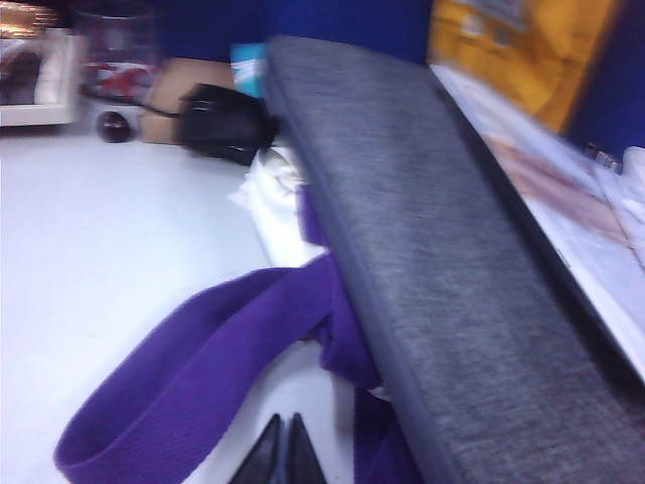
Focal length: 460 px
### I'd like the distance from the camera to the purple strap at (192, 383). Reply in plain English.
Its depth is about 0.193 meters.

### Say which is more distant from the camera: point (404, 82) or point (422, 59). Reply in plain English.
Point (422, 59).

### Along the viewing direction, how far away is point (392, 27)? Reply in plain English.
Depth: 0.559 meters.

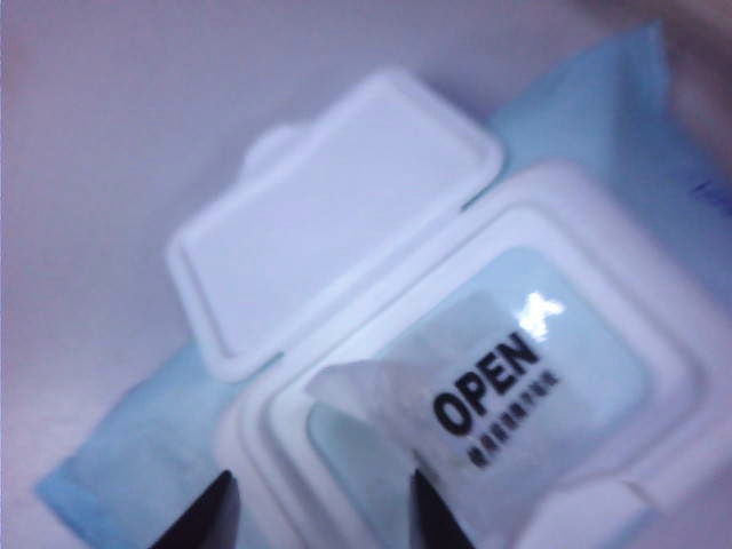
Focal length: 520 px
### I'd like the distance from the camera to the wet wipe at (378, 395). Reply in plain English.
Its depth is about 0.133 meters.

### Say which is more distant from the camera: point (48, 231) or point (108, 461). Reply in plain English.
Point (48, 231).

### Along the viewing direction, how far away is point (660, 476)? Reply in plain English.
Depth: 0.117 meters.

